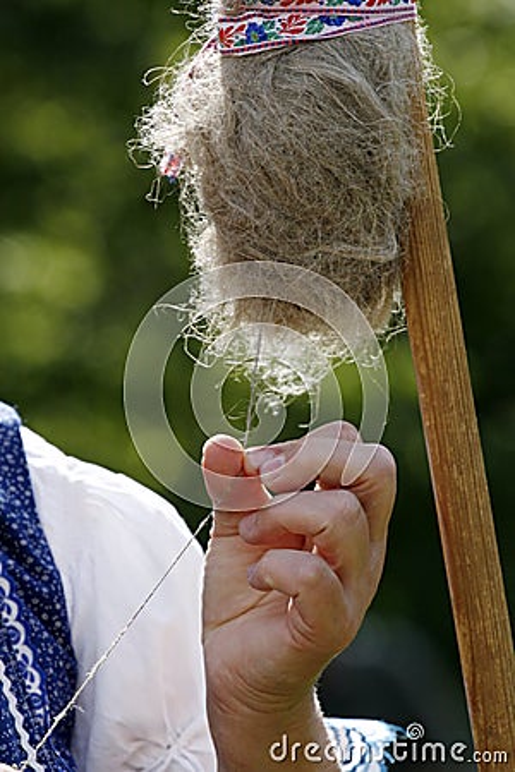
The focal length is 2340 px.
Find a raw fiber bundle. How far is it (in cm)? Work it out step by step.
Location: (297, 172)
Endpoints: (287, 388), (297, 45)
Apparent span = sqrt((297 - 287)^2 + (388 - 45)^2) = 343 px
Real span: about 14.5 cm
Distance = focal length * real span / apparent span = 2340 * 14.5 / 343 = 98.9 cm
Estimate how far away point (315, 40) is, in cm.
98.1
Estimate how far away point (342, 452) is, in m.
1.014
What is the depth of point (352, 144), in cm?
98.1
